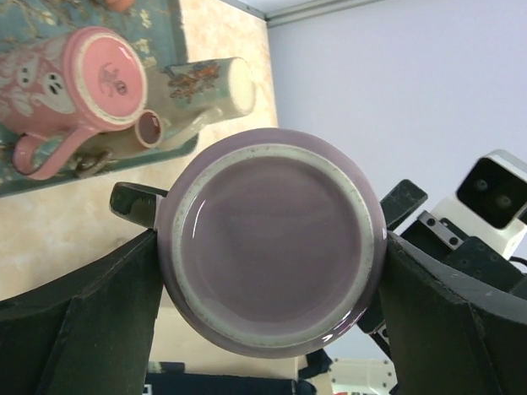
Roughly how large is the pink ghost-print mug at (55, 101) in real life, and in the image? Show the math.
Physical span ≈ 13.6 cm
Opposite edges: (4, 125), (141, 64)
Apparent span = sqrt((141 - 4)^2 + (125 - 64)^2) = 150 px
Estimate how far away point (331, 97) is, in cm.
92.1
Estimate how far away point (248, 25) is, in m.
0.795
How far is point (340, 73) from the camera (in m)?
0.899
